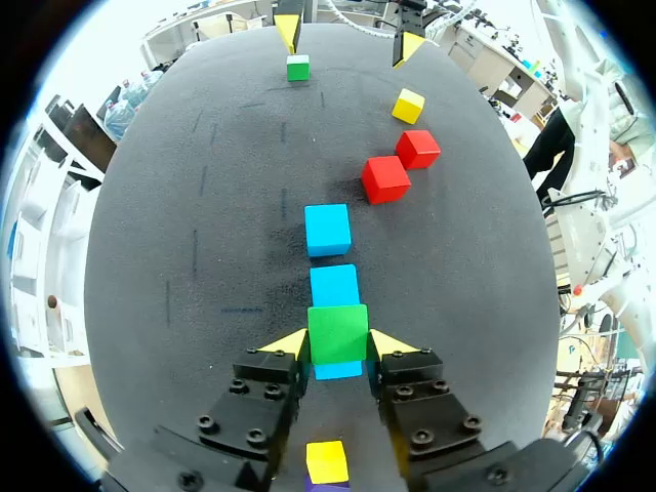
- How long would a straight line from the surface at column 398, row 150 to the green cube at column 338, row 331 be?
[A] 54.6 centimeters
[B] 32.2 centimeters
[C] 19.0 centimeters
- C
- please estimate depth for the green cube at column 338, row 331
[A] 4.1 centimeters
[B] 6.5 centimeters
[C] 10.3 centimeters
- C
- The surface at column 205, row 106 or the surface at column 289, row 227: which one is farther away from the camera?
[A] the surface at column 289, row 227
[B] the surface at column 205, row 106
- B
- Ranking the surface at column 446, row 100 and the surface at column 398, row 150 by distance from the camera, which comes out farther?
[A] the surface at column 398, row 150
[B] the surface at column 446, row 100
- B
- What's the distance from my viewpoint to the surface at column 302, row 147?
[A] 2.6 centimeters
[B] 19.9 centimeters
[C] 10.1 centimeters
[D] 5.1 centimeters
- B
